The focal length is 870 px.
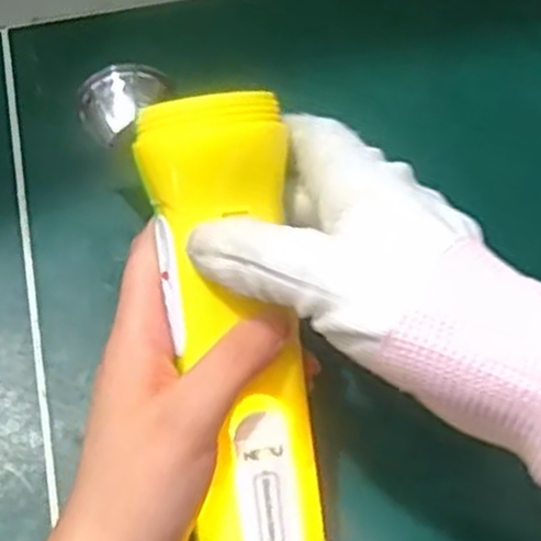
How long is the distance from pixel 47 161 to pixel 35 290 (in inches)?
2.56

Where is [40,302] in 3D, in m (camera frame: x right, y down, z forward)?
(-0.098, 0.014, 0.361)

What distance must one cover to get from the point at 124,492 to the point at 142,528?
13 mm

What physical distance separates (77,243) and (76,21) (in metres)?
0.130

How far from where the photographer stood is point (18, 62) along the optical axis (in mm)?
414

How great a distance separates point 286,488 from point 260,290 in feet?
0.242

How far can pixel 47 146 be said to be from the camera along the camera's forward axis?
393 mm

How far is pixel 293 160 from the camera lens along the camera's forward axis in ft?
0.980

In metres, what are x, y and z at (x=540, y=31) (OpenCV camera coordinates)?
(0.129, -0.117, 0.437)

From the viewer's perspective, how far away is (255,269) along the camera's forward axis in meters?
0.263

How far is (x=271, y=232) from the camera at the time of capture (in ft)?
0.861

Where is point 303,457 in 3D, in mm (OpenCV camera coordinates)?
(10, 62, 300)

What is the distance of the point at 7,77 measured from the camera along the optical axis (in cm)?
40.9

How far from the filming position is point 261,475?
29.2cm

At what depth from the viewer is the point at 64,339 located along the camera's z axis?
1.164ft

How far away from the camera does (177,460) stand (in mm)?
267
